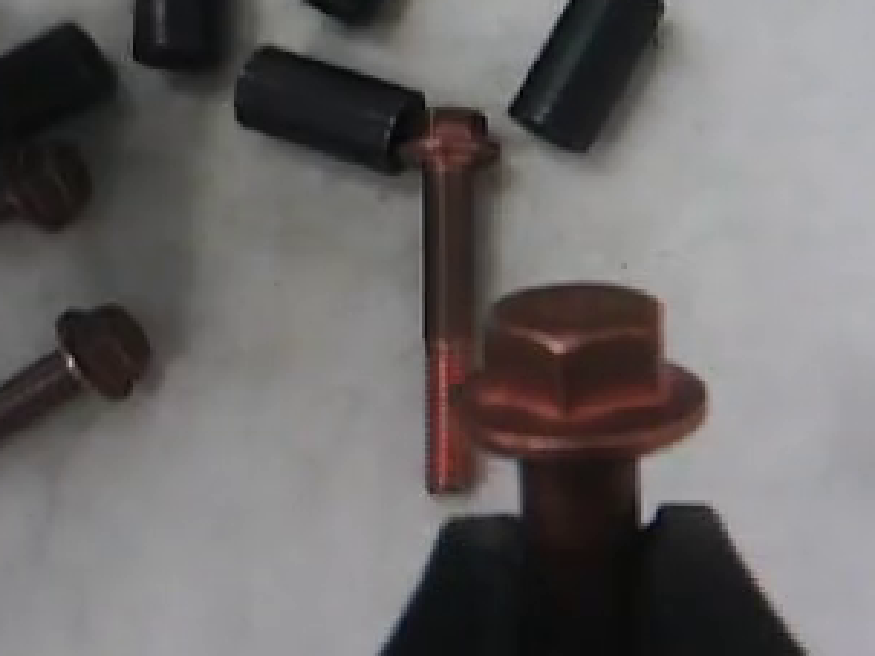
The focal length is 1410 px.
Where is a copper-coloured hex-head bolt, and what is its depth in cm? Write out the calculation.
Pixel: (457, 145)
Edges: (451, 108), (451, 492)
Span in pixels = 492 - 108 = 384 px
Real span ≈ 7.1 cm
Distance from the camera = focal length × real span / span in pixels = 1410 × 7.1 / 384 = 26.1 cm
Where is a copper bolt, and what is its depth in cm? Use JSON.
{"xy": [41, 186], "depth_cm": 27.7}
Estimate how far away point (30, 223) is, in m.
0.289
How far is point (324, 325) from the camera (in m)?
0.276
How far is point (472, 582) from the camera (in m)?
0.096
